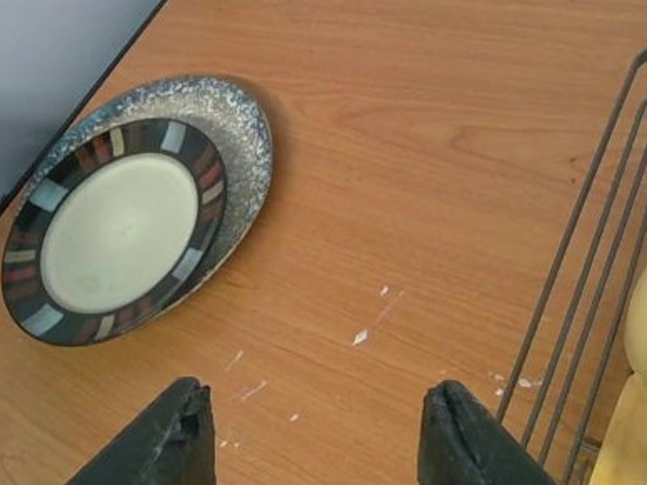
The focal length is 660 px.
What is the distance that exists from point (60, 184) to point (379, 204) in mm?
311

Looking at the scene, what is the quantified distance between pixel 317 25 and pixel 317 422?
38.9 centimetres

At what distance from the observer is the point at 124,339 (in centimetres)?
54.0

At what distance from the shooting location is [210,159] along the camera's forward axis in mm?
556

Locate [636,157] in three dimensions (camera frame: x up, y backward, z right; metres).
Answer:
(0.061, -0.462, 0.222)

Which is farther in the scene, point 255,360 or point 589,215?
point 255,360

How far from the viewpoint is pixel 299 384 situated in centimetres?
47.0

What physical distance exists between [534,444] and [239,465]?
7.62 inches

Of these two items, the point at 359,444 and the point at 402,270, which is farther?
the point at 402,270

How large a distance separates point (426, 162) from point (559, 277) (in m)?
0.14

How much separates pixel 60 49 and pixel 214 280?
40.3 centimetres

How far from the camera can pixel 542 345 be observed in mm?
425

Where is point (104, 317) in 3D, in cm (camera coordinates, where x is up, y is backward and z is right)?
(-5.9, -52.3, -17.5)

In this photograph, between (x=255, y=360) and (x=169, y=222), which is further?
(x=169, y=222)

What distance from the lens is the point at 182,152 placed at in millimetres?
581

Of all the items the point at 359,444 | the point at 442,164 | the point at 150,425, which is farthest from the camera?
the point at 442,164

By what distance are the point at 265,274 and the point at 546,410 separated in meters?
0.23

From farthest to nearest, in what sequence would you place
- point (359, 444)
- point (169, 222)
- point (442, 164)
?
point (169, 222) > point (442, 164) > point (359, 444)

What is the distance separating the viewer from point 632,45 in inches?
19.93

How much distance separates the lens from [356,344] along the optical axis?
469 millimetres

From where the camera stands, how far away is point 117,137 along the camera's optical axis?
0.61m

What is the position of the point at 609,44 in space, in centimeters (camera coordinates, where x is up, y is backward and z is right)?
(15.9, -51.4, 23.0)

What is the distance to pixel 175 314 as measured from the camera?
1.754 feet
